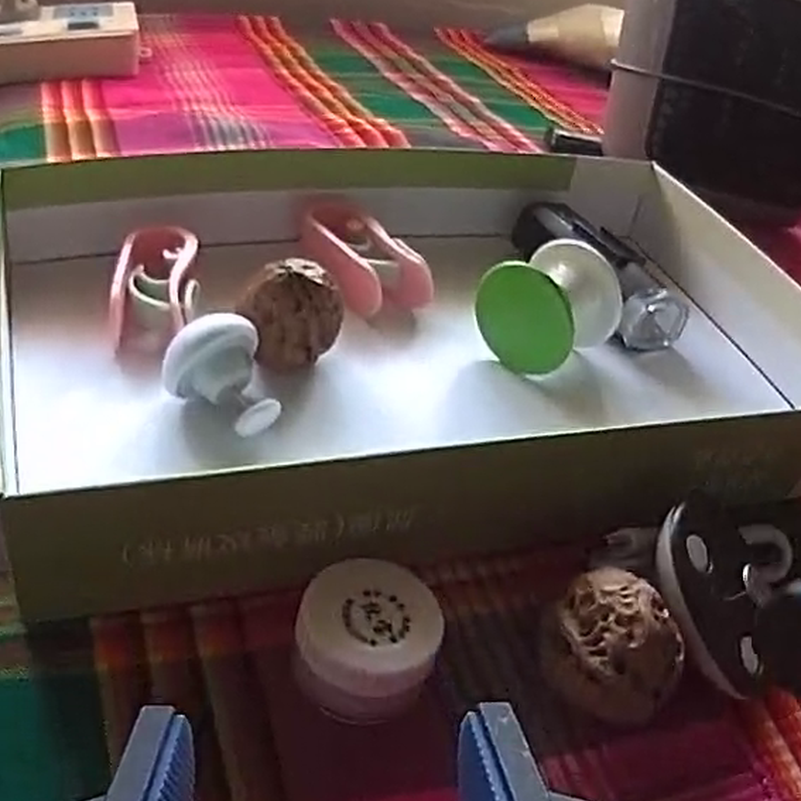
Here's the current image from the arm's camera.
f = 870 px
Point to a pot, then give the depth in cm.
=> (366, 636), 15.4 cm
